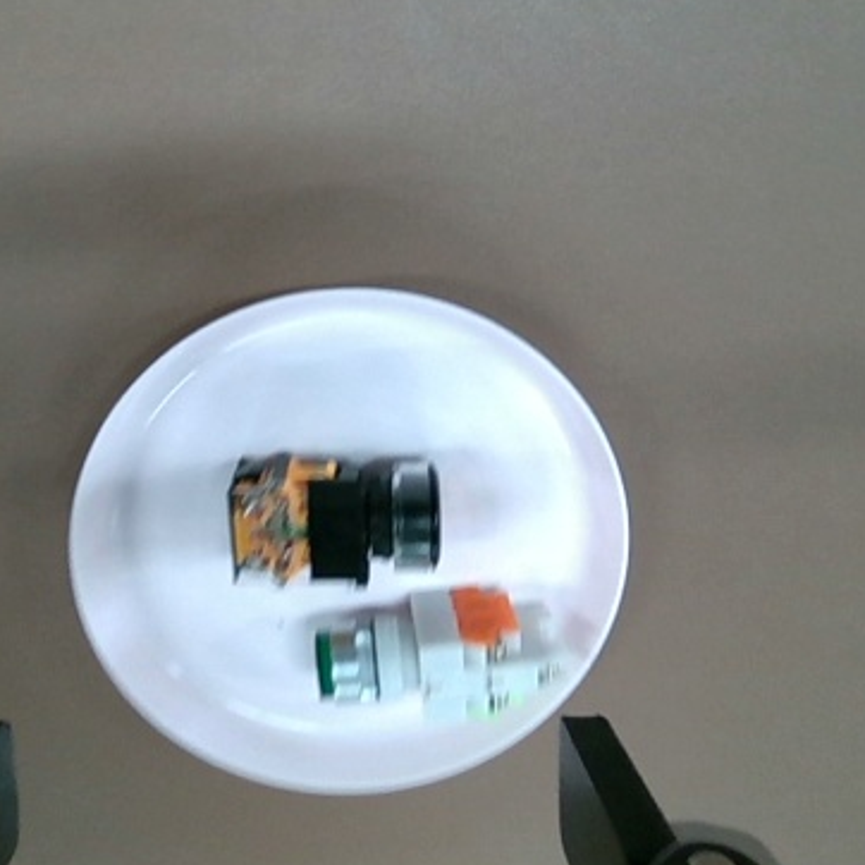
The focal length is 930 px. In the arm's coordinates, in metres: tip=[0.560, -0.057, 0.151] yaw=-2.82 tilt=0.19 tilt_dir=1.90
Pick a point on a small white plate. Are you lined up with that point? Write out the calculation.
Small white plate: at (369, 373)
Spot straight below the gripper: (308, 439)
Offset right in the picture: about 0.020 m
Offset up in the picture: about 0.023 m
Picture right, in the arm's axes = (cos(yaw), sin(yaw)) = (cos(-2.82), sin(-2.82)) = (-0.949, -0.316)
Picture up, in the arm's axes = (-sin(yaw), cos(yaw)) = (0.316, -0.949)
Move = offset right * picture right + offset up * picture up = 0.020 * (-0.949, -0.316) + 0.023 * (0.316, -0.949) = (-0.012, -0.028) m
New position = tip + move = (0.560, -0.057) + (-0.012, -0.028) = (0.548, -0.085) m
Length of the move = sqrt((-0.012)^2 + (-0.028)^2) = 0.030 m
Lined up (within 0.02 m)? 0.030 >= 0.02, so no
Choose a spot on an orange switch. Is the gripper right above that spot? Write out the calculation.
Orange switch: at (328, 517)
Spot straight below the gripper: (308, 439)
Offset right in the picture: about 0.007 m
Offset up in the picture: about -0.016 m
Picture right, in the arm's axes = (cos(yaw), sin(yaw)) = (cos(-2.82), sin(-2.82)) = (-0.949, -0.316)
Picture up, in the arm's axes = (-sin(yaw), cos(yaw)) = (0.316, -0.949)
Move = offset right * picture right + offset up * picture up = 0.007 * (-0.949, -0.316) + (-0.016) * (0.316, -0.949) = (-0.012, 0.013) m
New position = tip + move = (0.560, -0.057) + (-0.012, 0.013) = (0.548, -0.044) m
Length of the move = sqrt((-0.012)^2 + 0.013^2) = 0.018 m
Lined up (within 0.02 m)? 0.018 < 0.02, so yes
